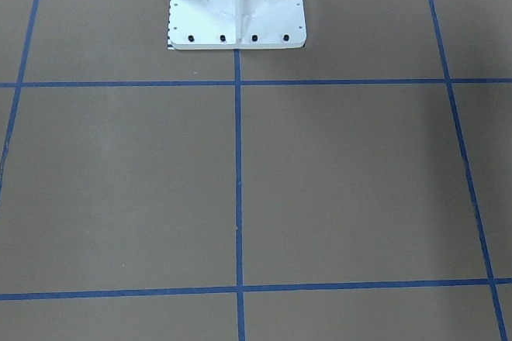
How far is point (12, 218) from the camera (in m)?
0.861
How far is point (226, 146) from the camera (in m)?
0.933
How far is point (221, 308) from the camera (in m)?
0.818
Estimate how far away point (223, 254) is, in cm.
85.4
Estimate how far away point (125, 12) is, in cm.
105.9
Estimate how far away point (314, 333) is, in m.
0.811
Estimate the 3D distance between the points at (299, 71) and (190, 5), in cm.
26.0
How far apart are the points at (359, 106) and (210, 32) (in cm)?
31.9
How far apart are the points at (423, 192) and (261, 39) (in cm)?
42.3
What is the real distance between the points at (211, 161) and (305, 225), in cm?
19.9
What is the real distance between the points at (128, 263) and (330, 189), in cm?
35.6
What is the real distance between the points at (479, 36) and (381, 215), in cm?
46.3
